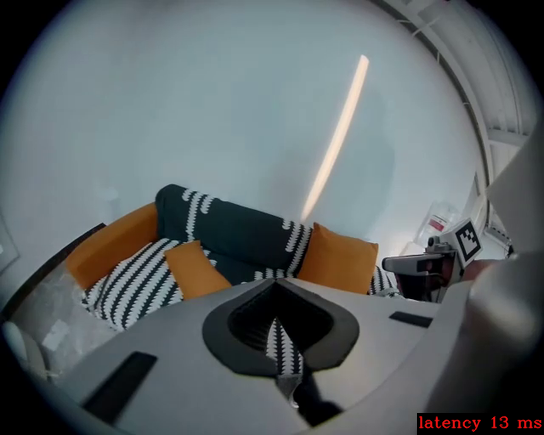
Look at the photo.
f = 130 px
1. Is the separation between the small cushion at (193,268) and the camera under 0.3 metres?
No.
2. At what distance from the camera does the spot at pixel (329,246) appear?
Approximately 0.624 metres.
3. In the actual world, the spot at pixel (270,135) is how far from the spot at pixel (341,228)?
Approximately 0.699 metres.
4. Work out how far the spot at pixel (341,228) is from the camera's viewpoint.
Approximately 0.787 metres.
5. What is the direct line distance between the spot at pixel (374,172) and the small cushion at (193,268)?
Approximately 1.064 metres.
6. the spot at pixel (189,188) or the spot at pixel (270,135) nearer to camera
The spot at pixel (270,135).
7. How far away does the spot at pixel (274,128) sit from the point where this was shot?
Approximately 0.565 metres.
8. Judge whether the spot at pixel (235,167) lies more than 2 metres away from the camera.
No.
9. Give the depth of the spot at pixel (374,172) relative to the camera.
Approximately 0.642 metres.
